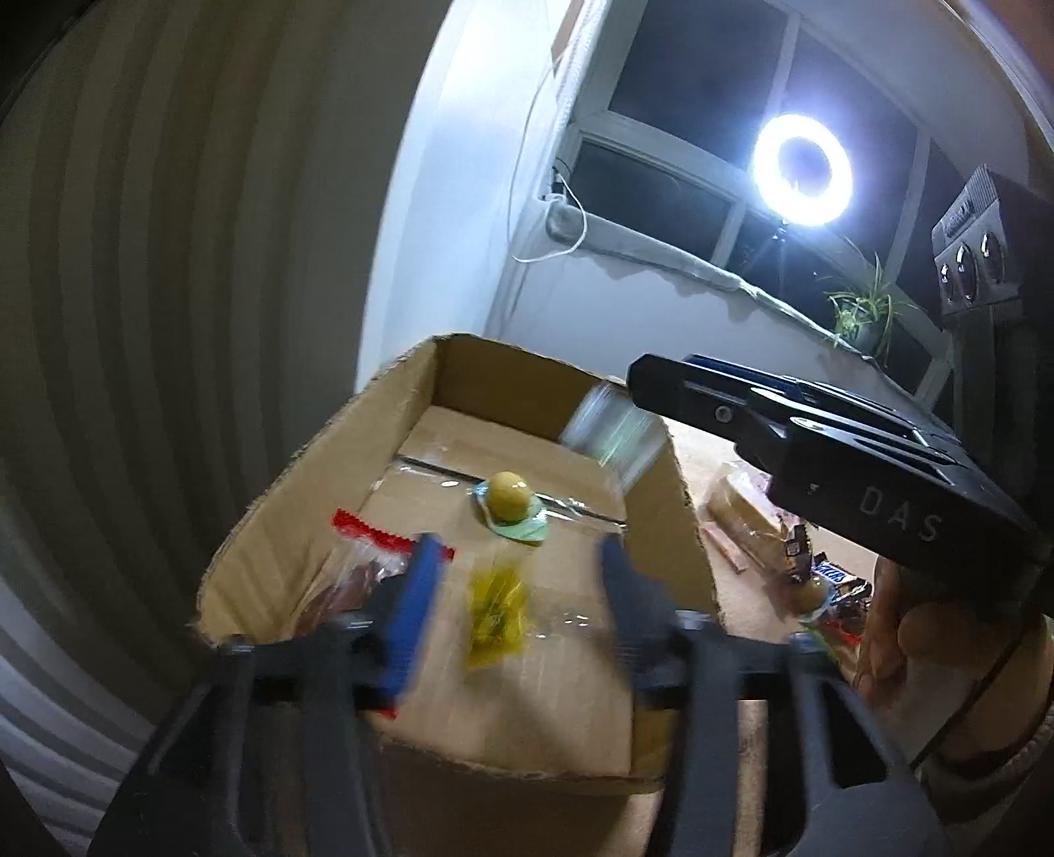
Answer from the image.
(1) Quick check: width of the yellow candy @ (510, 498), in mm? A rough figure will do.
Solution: 27 millimetres
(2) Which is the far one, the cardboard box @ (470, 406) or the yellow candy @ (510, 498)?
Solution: The cardboard box
